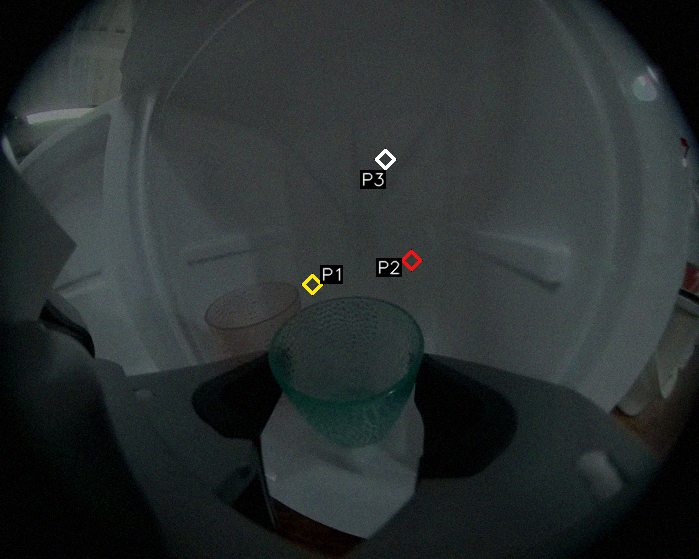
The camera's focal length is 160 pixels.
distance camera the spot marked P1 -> 238 mm
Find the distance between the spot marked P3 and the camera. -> 152 mm
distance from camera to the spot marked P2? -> 177 mm
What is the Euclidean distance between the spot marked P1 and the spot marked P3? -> 188 mm
